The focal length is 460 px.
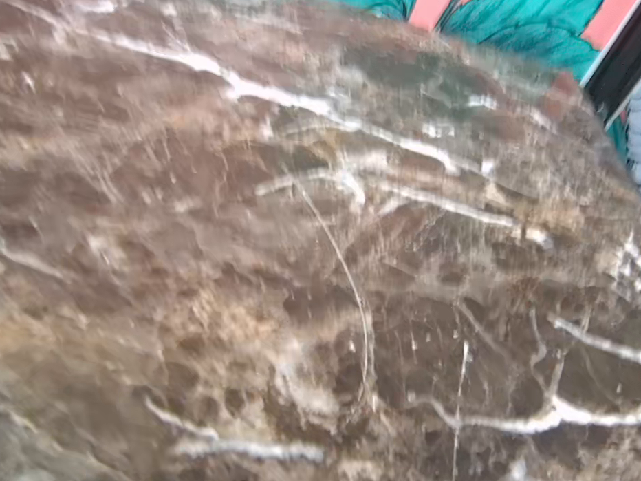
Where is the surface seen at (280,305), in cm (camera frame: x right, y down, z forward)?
(-1.5, 2.6, 19.2)

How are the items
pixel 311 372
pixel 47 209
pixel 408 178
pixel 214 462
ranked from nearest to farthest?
1. pixel 214 462
2. pixel 311 372
3. pixel 47 209
4. pixel 408 178

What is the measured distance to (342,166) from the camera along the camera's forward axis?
0.257 metres

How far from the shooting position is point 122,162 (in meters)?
0.224

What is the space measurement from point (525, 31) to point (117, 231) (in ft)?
1.338

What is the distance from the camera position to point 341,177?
0.252m

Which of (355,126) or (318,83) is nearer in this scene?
(355,126)

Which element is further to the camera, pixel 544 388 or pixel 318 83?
pixel 318 83

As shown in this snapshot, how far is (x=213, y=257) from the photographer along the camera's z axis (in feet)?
0.658

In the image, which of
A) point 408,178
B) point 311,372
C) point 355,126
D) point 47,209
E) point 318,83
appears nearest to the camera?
point 311,372

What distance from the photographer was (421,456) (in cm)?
16.2

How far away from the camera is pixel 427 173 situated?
10.68 inches

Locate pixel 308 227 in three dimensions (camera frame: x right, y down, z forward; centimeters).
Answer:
(-0.4, -0.5, 22.3)

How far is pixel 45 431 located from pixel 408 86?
28.1 cm

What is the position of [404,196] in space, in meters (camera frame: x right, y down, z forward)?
(0.047, -0.022, 0.253)

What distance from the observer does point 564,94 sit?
387mm

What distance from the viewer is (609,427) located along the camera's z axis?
0.609 ft

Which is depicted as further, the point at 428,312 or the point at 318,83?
the point at 318,83

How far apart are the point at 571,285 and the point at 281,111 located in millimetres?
186

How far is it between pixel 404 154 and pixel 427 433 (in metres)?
0.160

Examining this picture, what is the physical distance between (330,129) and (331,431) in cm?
16.9

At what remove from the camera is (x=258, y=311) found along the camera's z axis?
7.41 inches

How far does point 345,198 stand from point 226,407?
0.390 ft
